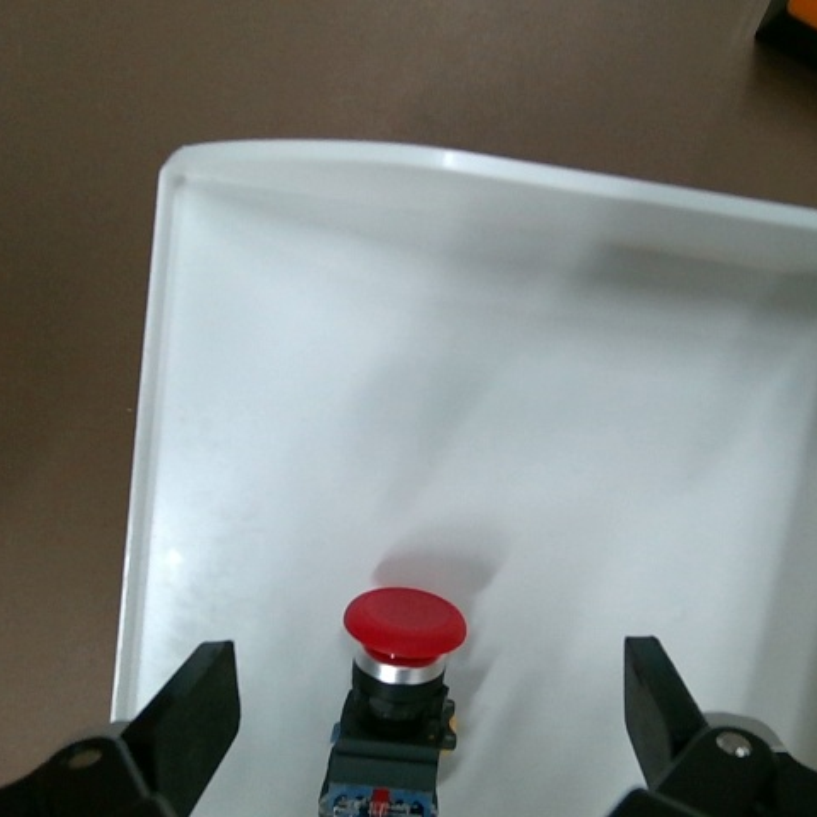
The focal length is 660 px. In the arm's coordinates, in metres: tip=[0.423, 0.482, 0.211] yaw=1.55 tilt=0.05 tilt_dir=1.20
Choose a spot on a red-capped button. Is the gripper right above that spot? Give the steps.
Red-capped button: pixel (404, 625)
Where the gripper would land: (431, 561)
Offset right in the picture ≈ -0.009 m
Offset up in the picture ≈ -0.010 m
Picture right, in the arm's axes = (cos(yaw), sin(yaw)) = (cos(1.55), sin(1.55)) = (0.021, 1.000)
Picture up, in the arm's axes = (-sin(yaw), cos(yaw)) = (-1.000, 0.021)
Move = offset right × picture right + offset up × picture up = -0.009 × (0.021, 1.000) + (-0.010) × (-1.000, 0.021) = (0.010, -0.009) m
Goal = tip + move = (0.423, 0.482) + (0.010, -0.009) = (0.433, 0.473) m
Length of the move = √(0.010² + (-0.009)²) = 0.013 m
Lined up (within 0.02 m)? 0.013 < 0.02, so yes
